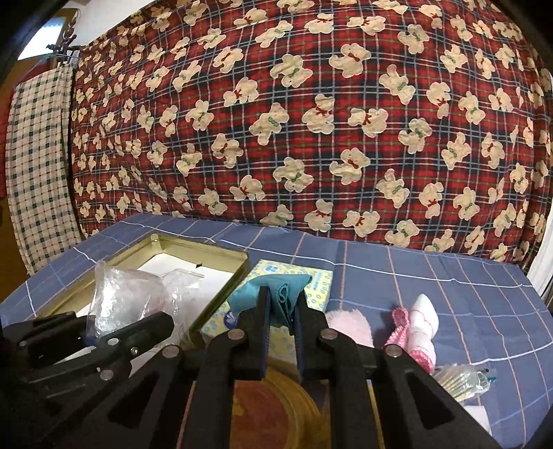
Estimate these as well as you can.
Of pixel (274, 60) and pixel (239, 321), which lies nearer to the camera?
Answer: pixel (239, 321)
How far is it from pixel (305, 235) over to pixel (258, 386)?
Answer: 340 mm
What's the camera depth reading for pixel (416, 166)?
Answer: 331 mm
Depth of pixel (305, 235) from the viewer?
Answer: 431 mm
